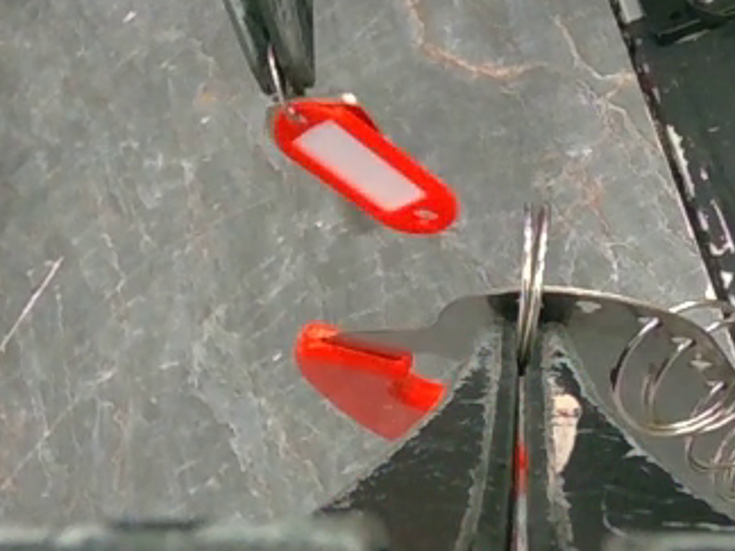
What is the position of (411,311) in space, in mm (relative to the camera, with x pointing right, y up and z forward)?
(24, -18, 503)

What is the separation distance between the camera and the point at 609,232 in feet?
1.549

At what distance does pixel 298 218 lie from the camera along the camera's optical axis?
0.570m

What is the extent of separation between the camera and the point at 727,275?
17.06 inches

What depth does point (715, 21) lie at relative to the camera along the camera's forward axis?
493 millimetres

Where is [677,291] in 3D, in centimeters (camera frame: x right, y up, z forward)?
(14.4, -0.8, 44.1)

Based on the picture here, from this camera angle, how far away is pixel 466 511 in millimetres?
81

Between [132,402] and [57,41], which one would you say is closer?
[132,402]

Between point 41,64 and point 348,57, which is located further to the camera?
point 41,64

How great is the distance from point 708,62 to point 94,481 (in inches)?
15.30

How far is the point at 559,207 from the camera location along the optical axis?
0.492 metres

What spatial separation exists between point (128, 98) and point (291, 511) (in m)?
0.335

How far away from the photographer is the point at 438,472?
3.58 inches

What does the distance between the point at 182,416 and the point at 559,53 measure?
283 mm

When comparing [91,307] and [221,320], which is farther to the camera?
[91,307]

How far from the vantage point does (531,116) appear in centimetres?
52.7

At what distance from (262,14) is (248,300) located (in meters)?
0.362
